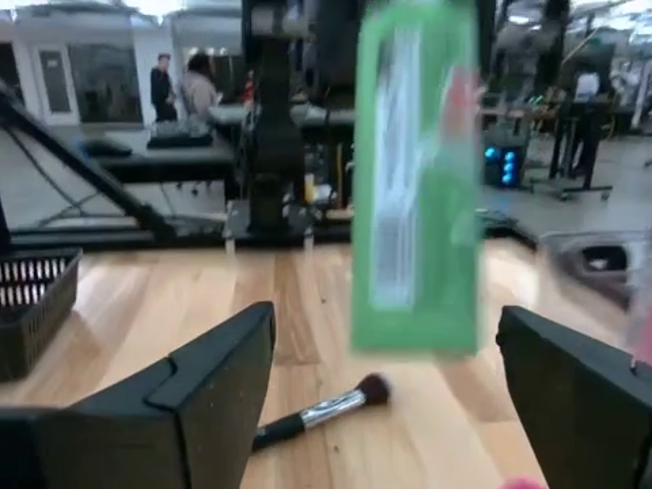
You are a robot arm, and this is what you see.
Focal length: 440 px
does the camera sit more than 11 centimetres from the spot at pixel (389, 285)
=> yes
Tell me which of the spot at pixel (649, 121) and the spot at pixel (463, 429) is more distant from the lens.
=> spot at pixel (649, 121)
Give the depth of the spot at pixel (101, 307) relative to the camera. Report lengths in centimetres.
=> 45.7
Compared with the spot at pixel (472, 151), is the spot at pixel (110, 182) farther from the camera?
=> yes
